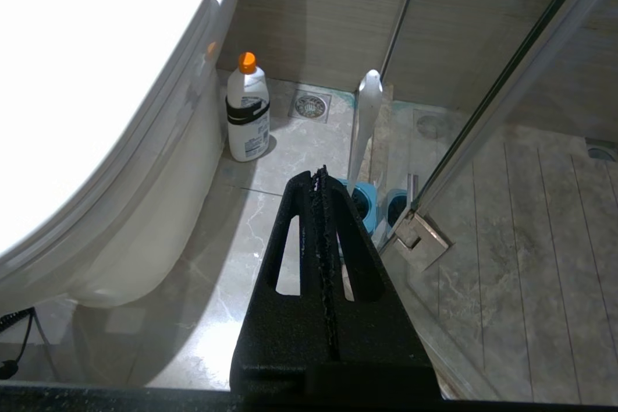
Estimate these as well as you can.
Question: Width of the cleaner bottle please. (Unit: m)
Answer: 0.084 m

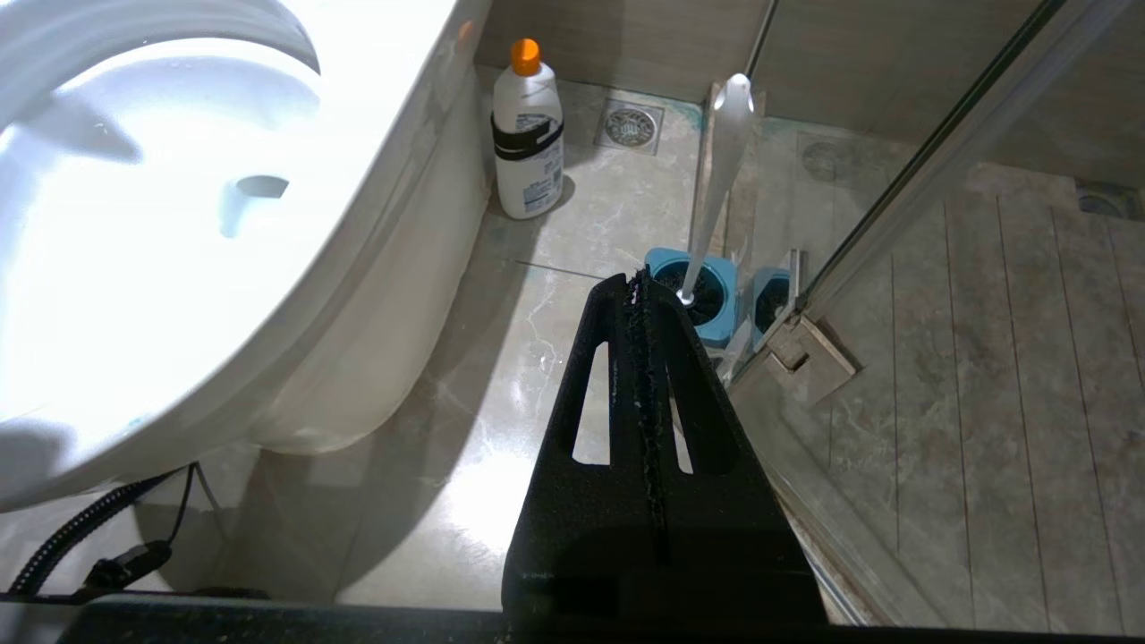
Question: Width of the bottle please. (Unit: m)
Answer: 0.086 m

